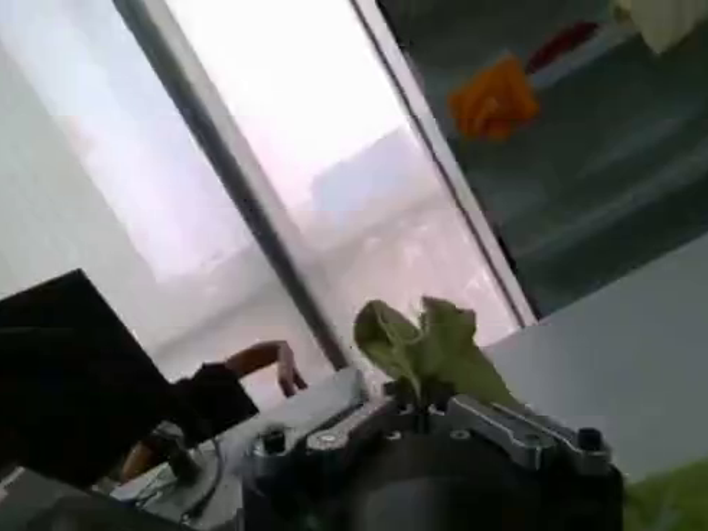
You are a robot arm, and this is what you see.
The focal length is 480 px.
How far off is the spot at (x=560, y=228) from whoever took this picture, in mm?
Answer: 1169 millimetres
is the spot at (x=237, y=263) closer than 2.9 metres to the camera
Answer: yep
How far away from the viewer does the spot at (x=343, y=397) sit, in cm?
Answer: 77.2 centimetres
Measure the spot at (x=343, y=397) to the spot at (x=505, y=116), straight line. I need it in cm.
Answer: 73.5 centimetres
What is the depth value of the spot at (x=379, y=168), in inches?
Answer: 67.9 inches
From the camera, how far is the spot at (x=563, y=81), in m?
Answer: 1.398 metres
